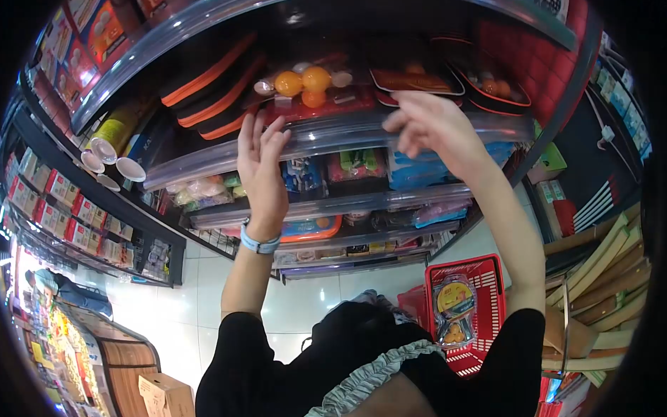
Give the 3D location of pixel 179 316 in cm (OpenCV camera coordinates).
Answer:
(-130.9, 93.5, 135.0)

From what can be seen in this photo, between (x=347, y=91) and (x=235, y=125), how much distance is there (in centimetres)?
19.3

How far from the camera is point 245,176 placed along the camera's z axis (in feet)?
0.817

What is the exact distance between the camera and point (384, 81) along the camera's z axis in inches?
11.90

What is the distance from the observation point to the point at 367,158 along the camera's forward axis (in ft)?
1.667

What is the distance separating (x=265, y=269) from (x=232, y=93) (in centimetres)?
27.8

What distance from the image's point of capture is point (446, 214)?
70.5 cm

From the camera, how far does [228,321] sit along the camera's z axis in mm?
286

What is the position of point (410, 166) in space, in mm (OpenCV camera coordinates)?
(168, -90, 447)

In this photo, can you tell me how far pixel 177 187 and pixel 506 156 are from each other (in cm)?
85.8

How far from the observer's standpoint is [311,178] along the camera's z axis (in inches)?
22.20

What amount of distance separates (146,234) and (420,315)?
1.892 meters

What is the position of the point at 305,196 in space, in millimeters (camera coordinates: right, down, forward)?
(-69, -29, 536)

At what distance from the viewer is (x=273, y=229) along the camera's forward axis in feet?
0.922

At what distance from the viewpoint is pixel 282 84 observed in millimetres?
270

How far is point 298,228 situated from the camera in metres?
0.699
